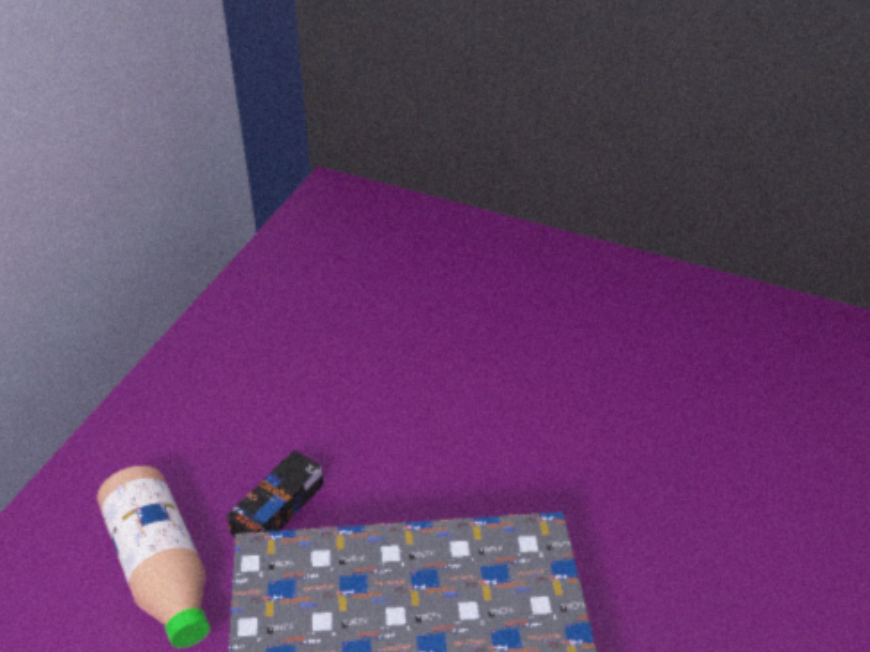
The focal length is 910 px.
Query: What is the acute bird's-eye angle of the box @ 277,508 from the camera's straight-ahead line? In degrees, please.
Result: 33
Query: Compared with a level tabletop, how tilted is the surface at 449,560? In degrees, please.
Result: 0
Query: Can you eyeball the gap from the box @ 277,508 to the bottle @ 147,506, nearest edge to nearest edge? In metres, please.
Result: 0.033
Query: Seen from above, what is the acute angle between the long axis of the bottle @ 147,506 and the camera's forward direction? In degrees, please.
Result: 31
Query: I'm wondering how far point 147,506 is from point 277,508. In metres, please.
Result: 0.104
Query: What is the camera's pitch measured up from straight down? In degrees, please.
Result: 47
